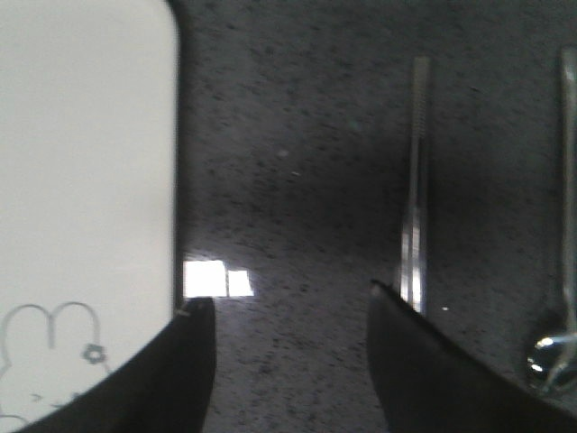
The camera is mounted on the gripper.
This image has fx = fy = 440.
camera depth of the spot at pixel (82, 317): 22.3 cm
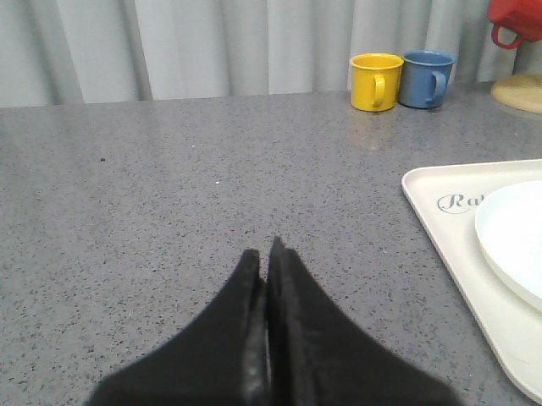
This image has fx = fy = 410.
camera depth of the spot at pixel (32, 326): 30.8 cm
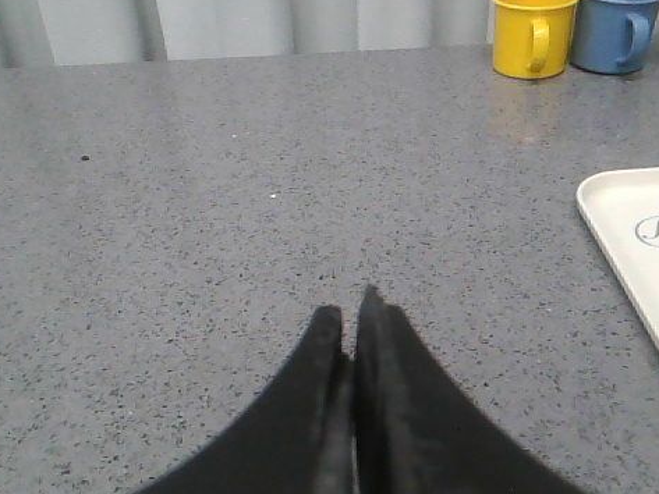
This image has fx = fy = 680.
camera depth of the spot at pixel (74, 415): 32.6 cm
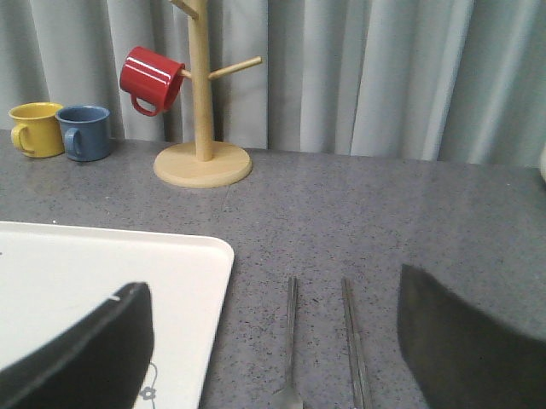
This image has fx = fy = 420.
camera depth of the spot at pixel (502, 200): 59.9 cm
